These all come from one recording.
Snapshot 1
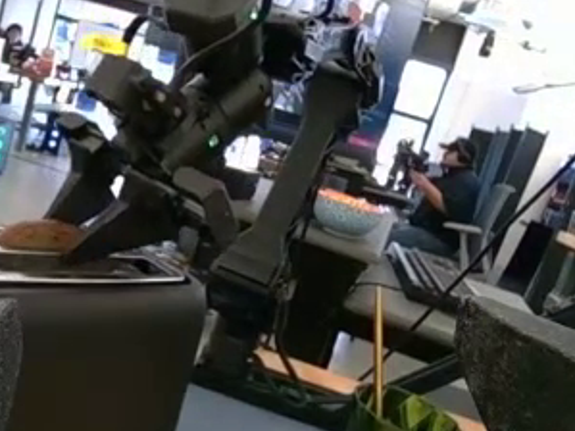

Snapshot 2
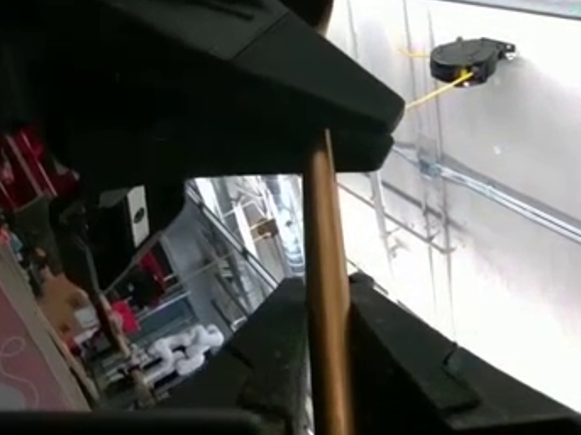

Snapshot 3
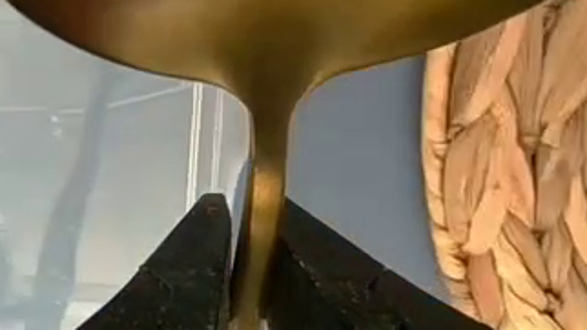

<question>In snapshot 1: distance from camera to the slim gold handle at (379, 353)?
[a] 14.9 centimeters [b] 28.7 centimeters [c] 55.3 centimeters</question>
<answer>c</answer>
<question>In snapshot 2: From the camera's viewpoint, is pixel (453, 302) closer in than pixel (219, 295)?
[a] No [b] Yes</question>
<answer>b</answer>
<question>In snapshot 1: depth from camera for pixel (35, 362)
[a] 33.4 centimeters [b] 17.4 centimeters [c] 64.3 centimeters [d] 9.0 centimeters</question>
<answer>a</answer>
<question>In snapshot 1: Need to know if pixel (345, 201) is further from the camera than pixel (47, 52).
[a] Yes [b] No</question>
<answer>b</answer>
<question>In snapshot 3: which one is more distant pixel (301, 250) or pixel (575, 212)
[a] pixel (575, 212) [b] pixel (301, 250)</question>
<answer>a</answer>
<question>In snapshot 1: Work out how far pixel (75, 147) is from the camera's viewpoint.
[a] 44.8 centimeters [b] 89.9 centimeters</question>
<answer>a</answer>
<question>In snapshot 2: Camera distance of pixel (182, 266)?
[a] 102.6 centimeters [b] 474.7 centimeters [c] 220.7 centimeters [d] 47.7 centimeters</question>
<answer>b</answer>
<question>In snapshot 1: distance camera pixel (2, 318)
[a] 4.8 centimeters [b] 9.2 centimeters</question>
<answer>b</answer>
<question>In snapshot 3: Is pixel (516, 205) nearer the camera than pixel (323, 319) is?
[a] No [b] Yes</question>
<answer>a</answer>
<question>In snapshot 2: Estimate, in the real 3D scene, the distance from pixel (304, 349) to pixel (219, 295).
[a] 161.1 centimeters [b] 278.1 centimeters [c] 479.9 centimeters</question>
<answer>c</answer>
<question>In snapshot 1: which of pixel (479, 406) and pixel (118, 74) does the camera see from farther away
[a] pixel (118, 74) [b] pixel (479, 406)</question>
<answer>a</answer>
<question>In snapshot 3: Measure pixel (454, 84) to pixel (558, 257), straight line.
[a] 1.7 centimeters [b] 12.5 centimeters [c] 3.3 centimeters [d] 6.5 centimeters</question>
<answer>d</answer>
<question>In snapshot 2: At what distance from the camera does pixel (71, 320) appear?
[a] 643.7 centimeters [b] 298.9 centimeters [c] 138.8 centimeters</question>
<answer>b</answer>
